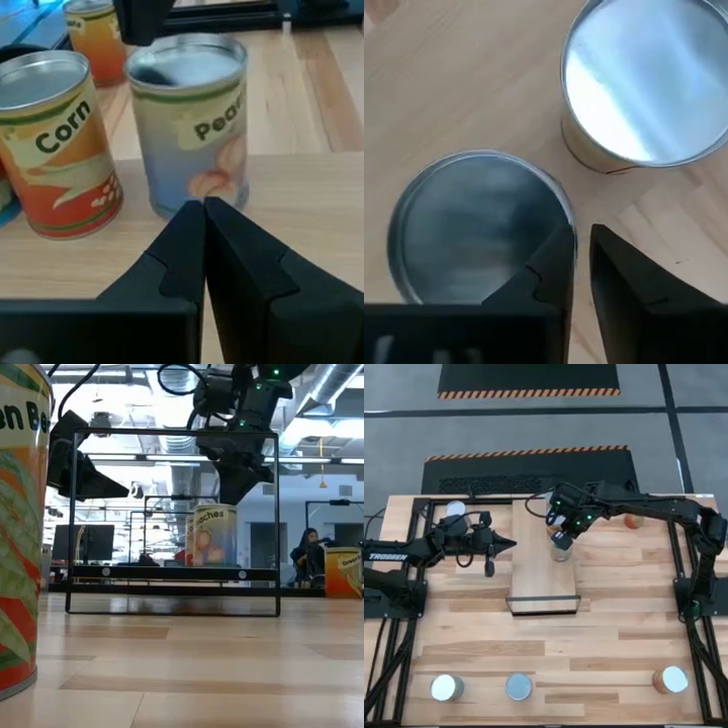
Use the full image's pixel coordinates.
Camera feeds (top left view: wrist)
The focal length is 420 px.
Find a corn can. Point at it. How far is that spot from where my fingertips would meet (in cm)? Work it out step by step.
Where the fingertips would meet: pixel (200, 216), depth ≈ 11.0 cm
Corn can: pixel (48, 146), depth ≈ 22.4 cm
Ahead = object depth − fingertip depth = 22.4 − 11.0 = 11.4 cm
Right of the fingertips ≈ -7.1 cm
Down from the fingertips ≈ -1.8 cm
Total distance = √(ahead² + right² + down²) = √(11.4² + (-7.1)² + (-1.8)²) = 13.6 cm
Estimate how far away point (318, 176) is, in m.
0.28
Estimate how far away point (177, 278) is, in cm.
6.4
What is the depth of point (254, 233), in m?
0.08
